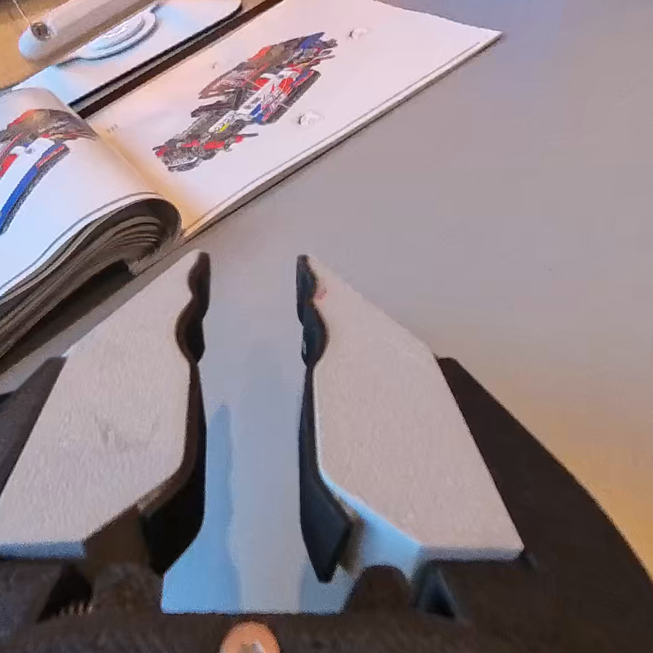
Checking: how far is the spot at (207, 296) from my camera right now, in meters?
Estimated at 0.129 m.

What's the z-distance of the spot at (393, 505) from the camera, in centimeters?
Roughly 7.2 cm.

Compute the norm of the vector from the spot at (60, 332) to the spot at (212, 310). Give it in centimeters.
Straight line: 8.4 cm.

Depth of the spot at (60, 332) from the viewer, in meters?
0.244 m from the camera.

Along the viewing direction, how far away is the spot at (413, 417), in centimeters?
Depth: 8.5 cm.

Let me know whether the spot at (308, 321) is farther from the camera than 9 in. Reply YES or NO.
NO.

